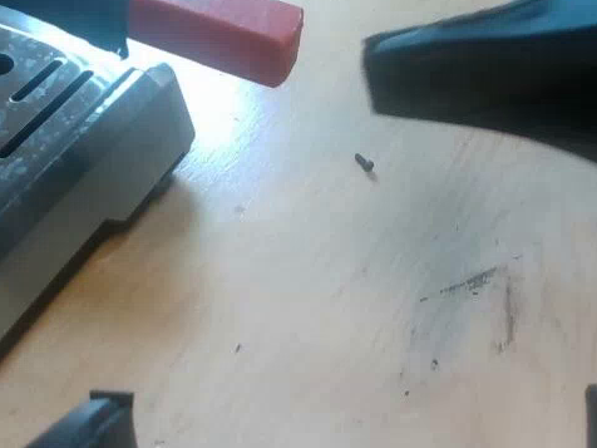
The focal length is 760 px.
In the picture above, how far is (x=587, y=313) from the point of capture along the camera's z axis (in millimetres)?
352

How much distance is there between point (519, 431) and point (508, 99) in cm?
16.0

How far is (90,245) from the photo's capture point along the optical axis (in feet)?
1.16

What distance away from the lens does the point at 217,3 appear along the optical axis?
222mm

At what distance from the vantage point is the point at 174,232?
0.36 m

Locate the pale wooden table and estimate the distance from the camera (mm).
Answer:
[343,328], 332 mm

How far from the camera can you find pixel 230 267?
35.1cm

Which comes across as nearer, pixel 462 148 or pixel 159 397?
pixel 159 397

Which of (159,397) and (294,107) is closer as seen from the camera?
(159,397)

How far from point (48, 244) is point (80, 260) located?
0.142 ft

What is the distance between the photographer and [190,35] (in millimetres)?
222

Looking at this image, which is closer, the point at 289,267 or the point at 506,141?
the point at 289,267

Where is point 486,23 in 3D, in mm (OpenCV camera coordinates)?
(47, -51, 194)

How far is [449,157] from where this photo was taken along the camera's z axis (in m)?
0.43

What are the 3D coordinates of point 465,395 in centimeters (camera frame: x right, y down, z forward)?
(7.0, 7.2, 31.2)

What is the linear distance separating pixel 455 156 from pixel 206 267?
0.16m

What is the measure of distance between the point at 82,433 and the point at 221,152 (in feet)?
1.03

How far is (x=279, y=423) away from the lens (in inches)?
11.61
